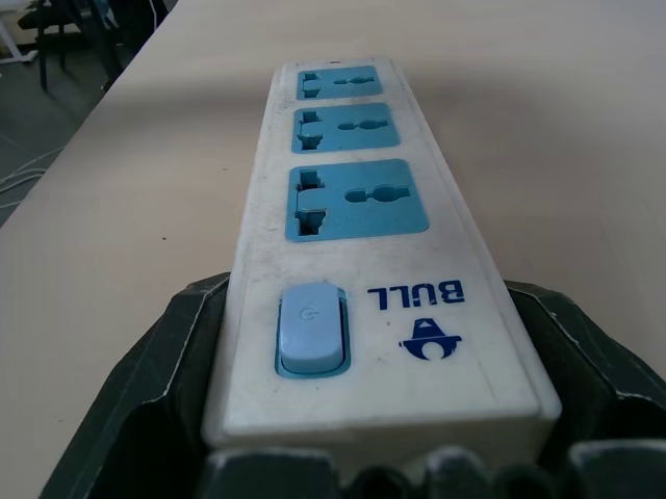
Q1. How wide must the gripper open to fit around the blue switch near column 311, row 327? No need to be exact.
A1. 1 cm

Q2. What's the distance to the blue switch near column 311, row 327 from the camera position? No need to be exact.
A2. 7 cm

